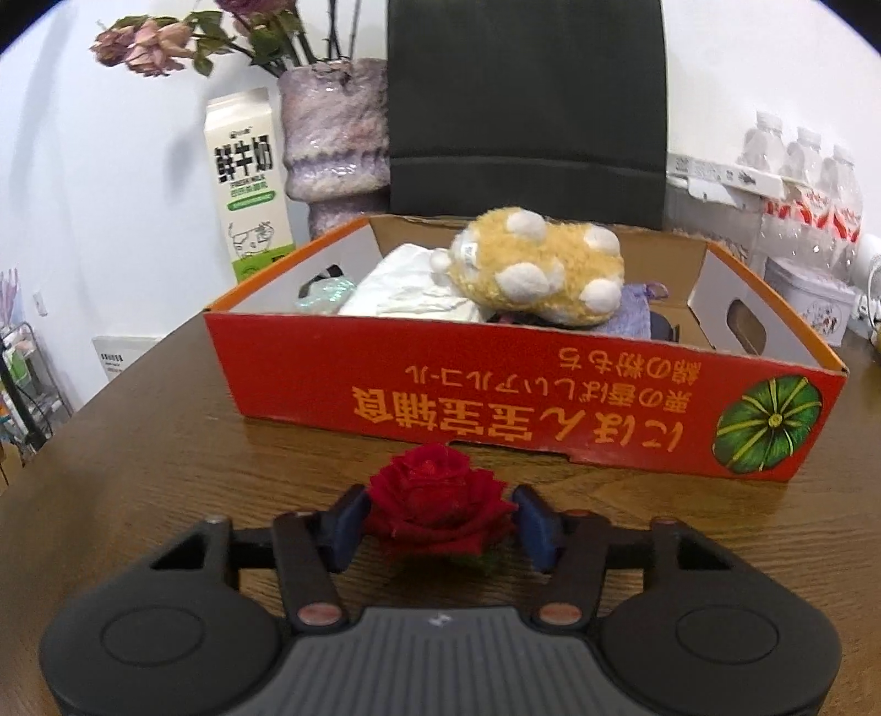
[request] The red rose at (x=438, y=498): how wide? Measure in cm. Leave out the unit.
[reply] 4.5
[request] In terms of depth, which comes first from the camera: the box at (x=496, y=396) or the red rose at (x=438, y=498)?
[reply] red rose
